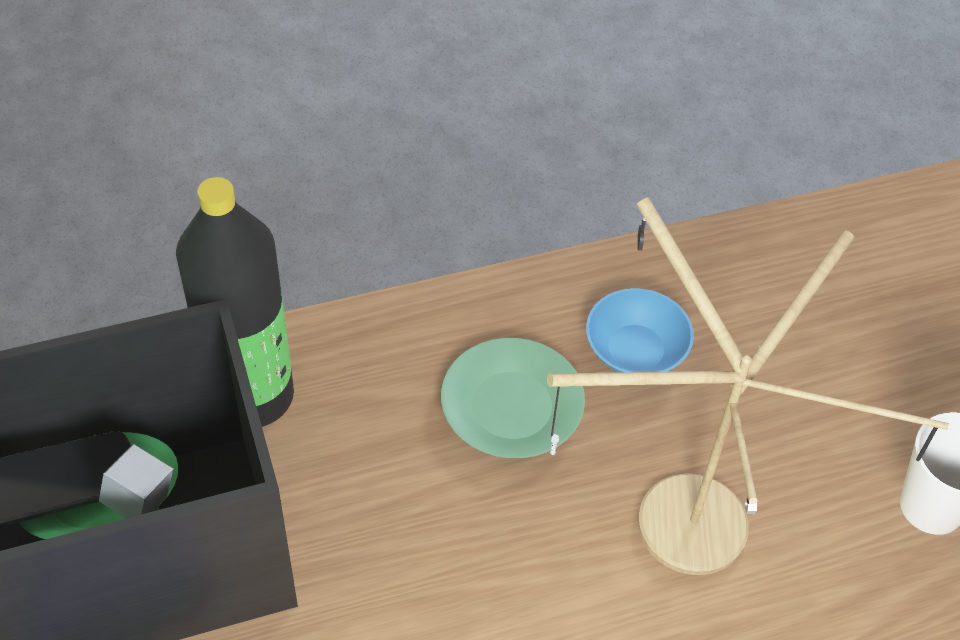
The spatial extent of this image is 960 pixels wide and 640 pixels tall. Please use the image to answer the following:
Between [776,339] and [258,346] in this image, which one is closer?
[776,339]

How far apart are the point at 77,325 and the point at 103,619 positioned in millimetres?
1145

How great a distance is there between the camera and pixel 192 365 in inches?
50.60

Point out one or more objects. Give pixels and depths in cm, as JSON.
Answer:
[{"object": "bowl", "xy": [639, 331], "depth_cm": 150.3}, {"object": "bottle", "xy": [248, 285], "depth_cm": 124.0}]

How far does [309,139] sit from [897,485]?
56.39 inches

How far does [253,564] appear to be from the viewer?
1.21 meters

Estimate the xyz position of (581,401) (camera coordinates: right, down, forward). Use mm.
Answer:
(103, 83, 1428)

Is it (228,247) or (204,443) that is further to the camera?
(204,443)

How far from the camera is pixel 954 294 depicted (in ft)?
5.09

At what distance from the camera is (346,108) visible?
258.8cm

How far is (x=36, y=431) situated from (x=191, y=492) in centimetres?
16.3

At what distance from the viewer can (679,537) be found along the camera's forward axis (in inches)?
53.00

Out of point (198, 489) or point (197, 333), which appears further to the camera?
point (198, 489)

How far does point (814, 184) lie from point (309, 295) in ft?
3.03

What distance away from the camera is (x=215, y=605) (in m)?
1.25

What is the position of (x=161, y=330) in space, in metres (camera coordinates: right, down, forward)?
(-0.279, 0.009, 1.232)

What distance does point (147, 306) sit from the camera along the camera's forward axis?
230.3 centimetres

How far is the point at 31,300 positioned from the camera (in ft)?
7.55
